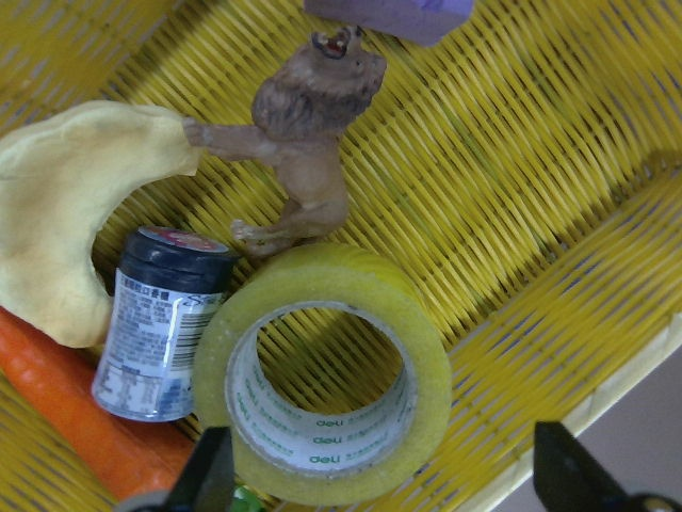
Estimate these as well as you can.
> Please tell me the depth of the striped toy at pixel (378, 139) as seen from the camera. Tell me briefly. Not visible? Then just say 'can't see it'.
can't see it
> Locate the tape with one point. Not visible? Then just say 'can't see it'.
(321, 373)
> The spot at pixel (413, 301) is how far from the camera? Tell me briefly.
0.204 m from the camera.
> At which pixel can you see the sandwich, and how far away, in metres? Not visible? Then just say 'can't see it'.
can't see it
